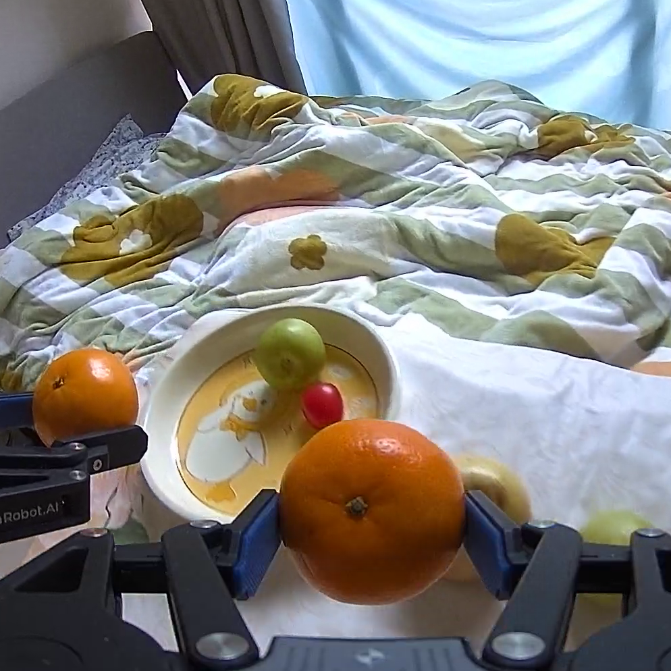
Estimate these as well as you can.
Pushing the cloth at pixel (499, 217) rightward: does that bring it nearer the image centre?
No
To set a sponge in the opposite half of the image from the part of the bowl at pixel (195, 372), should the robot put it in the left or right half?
Right
